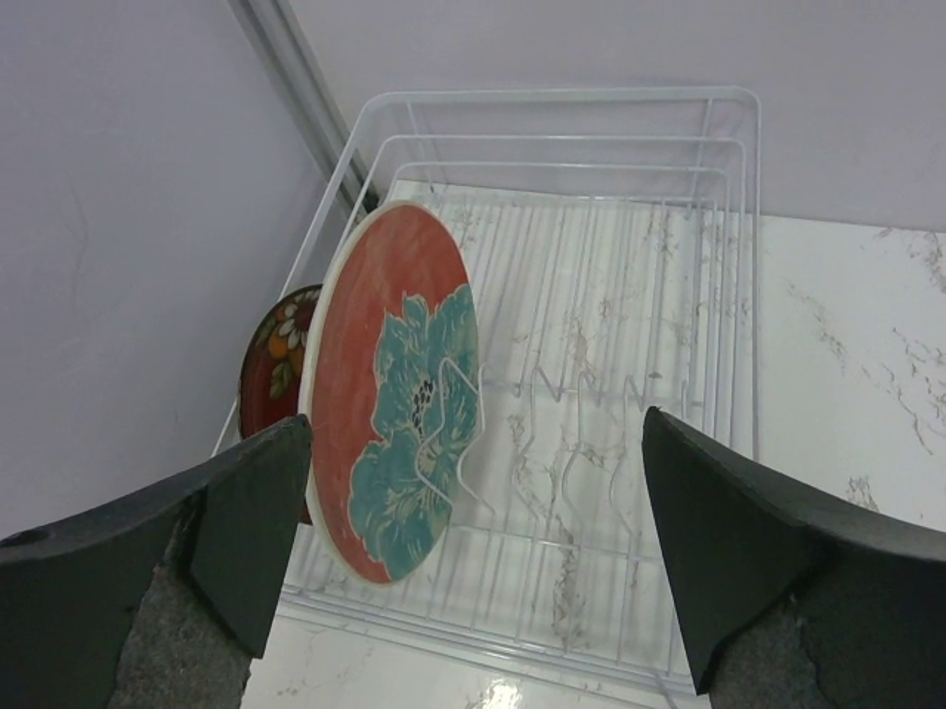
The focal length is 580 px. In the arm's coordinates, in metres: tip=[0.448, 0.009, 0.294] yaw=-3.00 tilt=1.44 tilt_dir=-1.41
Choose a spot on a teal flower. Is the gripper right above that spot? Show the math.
Teal flower: pixel (399, 517)
Spot straight below the gripper: (550, 603)
Gap right in the image ≈ -0.080 m
Gap up in the image ≈ 0.038 m
Image right, in the arm's axes = (cos(yaw), sin(yaw)) = (cos(-3.00), sin(-3.00)) = (-0.990, -0.141)
Image up, in the arm's axes = (-sin(yaw), cos(yaw)) = (0.141, -0.990)
Move = gap right × image right + gap up × image up = -0.080 × (-0.990, -0.141) + 0.038 × (0.141, -0.990) = (0.085, -0.026) m
Goal = tip + move = (0.448, 0.009) + (0.085, -0.026) = (0.533, -0.017) m
Length of the move = √(0.085² + (-0.026)²) = 0.089 m
Lined up (within 0.02 m)? 0.089 ≥ 0.02, so no
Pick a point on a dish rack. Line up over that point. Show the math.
Dish rack: pixel (599, 210)
Spot straight below the gripper: (550, 603)
Gap right in the image ≈ 0.070 m
Gap up in the image ≈ 0.333 m
Image right, in the arm's axes = (cos(yaw), sin(yaw)) = (cos(-3.00), sin(-3.00)) = (-0.990, -0.141)
Image up, in the arm's axes = (-sin(yaw), cos(yaw)) = (0.141, -0.990)
Move = gap right × image right + gap up × image up = 0.070 × (-0.990, -0.141) + 0.333 × (0.141, -0.990) = (-0.022, -0.340) m
Goal = tip + move = (0.448, 0.009) + (-0.022, -0.340) = (0.426, -0.331) m
Length of the move = √((-0.022)² + (-0.340)²) = 0.341 m
Lined up before the move (within 0.02 m)? 0.341 ≥ 0.02, so no
